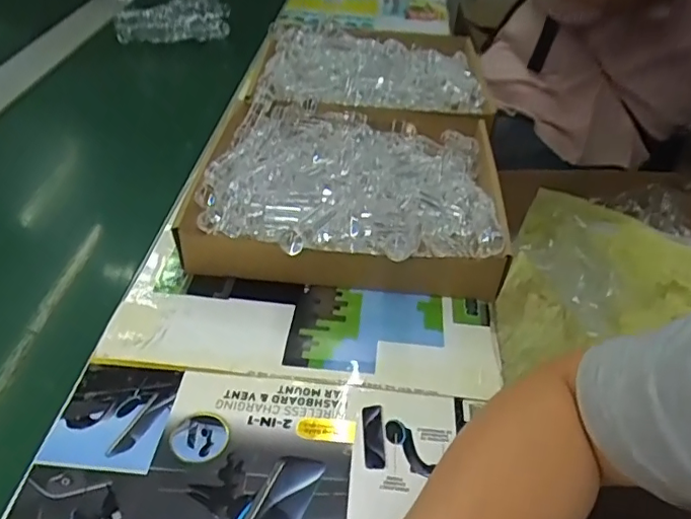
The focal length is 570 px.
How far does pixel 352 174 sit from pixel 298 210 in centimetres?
9.7

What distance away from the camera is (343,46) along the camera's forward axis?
2.662 ft

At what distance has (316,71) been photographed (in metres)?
0.776

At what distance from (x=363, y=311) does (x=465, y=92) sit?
0.366 meters

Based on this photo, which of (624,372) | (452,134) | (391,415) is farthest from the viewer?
(452,134)

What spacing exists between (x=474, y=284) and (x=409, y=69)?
379mm

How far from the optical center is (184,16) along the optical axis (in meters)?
1.016

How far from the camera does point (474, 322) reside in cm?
51.6

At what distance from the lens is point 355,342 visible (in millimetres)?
491

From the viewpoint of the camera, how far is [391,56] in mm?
767

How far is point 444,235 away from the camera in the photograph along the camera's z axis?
52.3cm

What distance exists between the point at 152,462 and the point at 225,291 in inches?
6.81

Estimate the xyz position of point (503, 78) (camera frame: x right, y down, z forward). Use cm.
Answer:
(27.5, -31.5, 99.1)

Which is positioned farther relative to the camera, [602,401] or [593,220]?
[593,220]

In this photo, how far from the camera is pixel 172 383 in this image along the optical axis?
450mm

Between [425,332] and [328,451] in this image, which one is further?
[425,332]

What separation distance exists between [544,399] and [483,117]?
429 mm

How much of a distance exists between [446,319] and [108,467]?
11.69 inches

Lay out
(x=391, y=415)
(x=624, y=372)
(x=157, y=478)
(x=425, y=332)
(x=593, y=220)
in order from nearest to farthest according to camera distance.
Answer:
1. (x=624, y=372)
2. (x=157, y=478)
3. (x=391, y=415)
4. (x=425, y=332)
5. (x=593, y=220)

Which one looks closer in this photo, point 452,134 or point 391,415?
point 391,415

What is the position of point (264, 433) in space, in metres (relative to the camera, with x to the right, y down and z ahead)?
(-0.060, 0.129, 0.421)

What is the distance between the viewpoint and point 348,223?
520 mm

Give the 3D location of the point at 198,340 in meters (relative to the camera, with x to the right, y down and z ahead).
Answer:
(-0.126, 0.069, 0.484)
